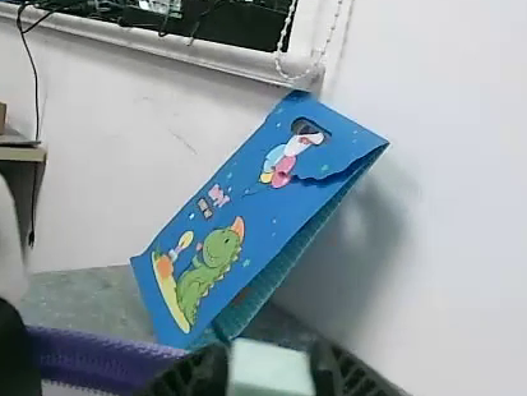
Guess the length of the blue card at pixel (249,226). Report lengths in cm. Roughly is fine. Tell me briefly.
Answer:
Looks like 25 centimeters.
